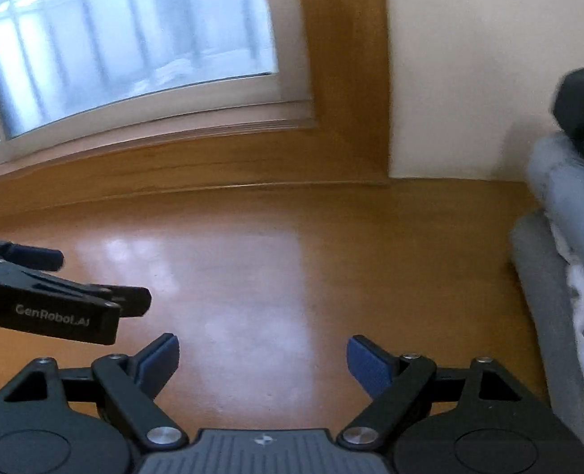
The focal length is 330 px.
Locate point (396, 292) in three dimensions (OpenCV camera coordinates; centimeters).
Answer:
(11.2, 5.8, 33.3)

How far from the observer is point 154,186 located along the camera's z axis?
507mm

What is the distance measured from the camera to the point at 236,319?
0.314m

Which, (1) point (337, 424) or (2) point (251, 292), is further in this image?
(2) point (251, 292)

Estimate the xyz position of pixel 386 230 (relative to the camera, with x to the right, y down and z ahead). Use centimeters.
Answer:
(12.4, -0.9, 41.6)

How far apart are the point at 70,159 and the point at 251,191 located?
0.359 meters

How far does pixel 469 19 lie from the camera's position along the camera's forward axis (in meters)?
0.312

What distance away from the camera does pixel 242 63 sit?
49.0cm

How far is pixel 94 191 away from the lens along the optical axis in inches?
20.55

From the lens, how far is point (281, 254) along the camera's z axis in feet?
1.284

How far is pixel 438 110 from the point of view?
1.318ft

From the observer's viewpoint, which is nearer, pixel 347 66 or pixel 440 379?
pixel 440 379

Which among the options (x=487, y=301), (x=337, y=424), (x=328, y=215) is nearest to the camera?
(x=337, y=424)

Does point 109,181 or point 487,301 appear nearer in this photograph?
point 487,301

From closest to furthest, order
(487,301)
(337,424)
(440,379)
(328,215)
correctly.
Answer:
(440,379), (337,424), (487,301), (328,215)

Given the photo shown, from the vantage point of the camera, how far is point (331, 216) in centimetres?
44.7

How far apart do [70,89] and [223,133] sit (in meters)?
0.412

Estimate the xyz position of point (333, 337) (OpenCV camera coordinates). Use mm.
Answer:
(39, 92, 288)

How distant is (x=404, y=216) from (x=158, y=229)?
0.359 metres

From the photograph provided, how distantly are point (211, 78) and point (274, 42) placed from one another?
13.2cm

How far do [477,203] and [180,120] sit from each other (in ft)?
1.666

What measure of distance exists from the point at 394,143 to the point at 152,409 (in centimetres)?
45.2

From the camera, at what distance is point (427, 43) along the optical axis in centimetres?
34.4
